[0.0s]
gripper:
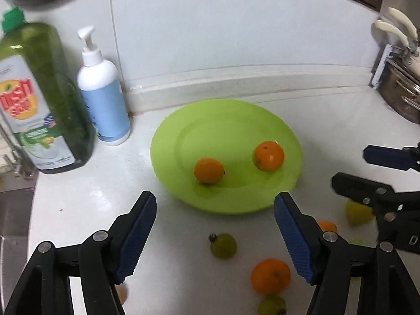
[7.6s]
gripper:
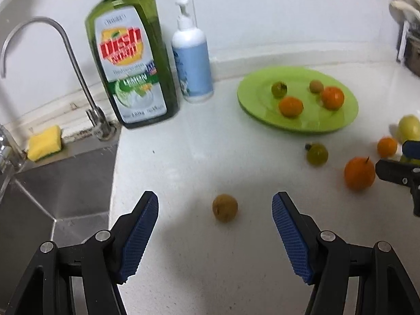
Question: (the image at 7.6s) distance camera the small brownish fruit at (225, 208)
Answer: Roughly 0.194 meters.

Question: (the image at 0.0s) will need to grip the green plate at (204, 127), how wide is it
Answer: That'd be about 0.218 meters.

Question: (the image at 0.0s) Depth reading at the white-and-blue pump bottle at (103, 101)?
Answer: About 0.250 meters.

